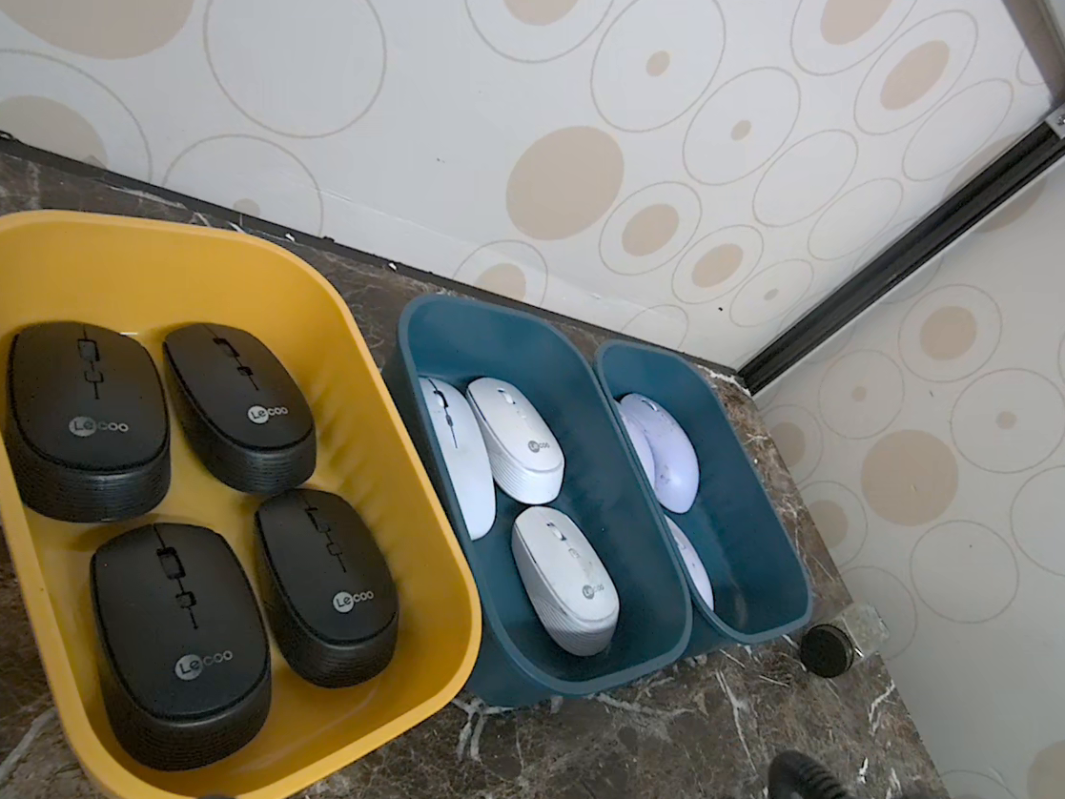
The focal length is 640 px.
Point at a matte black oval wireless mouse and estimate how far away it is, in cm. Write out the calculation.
Pixel: (244, 418)
Edge pixels: (225, 326), (262, 495)
Apparent size = √((262 − 225)² + (495 − 326)²) = 173 px
Actual size ≈ 9.2 cm
Distance = focal length × actual size / apparent size = 640 × 9.2 / 173 = 34.0 cm
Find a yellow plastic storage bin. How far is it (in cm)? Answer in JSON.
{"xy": [136, 275], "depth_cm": 30.9}
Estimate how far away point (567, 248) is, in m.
0.60
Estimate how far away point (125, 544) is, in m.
0.27
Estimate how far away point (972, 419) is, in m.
0.70
